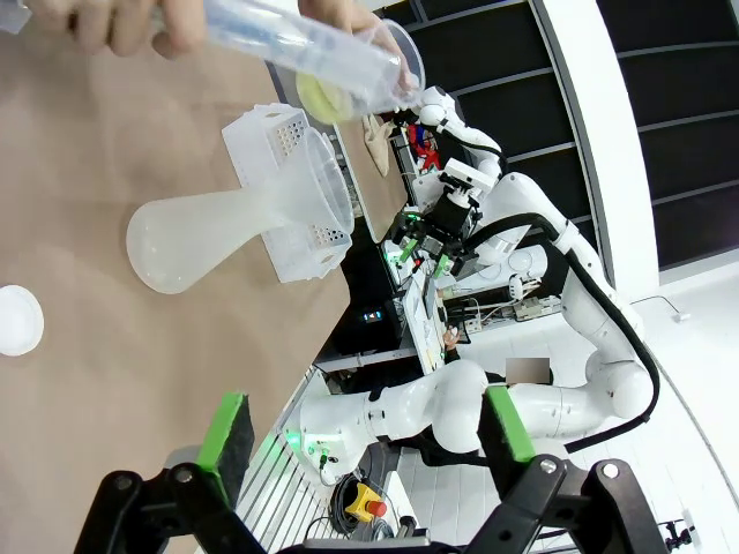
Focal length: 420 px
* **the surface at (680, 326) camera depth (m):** 3.22
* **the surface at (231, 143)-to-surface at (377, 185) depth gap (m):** 1.37
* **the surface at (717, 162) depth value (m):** 3.31
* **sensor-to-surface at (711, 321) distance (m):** 3.04
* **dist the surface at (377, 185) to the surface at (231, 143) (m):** 1.42
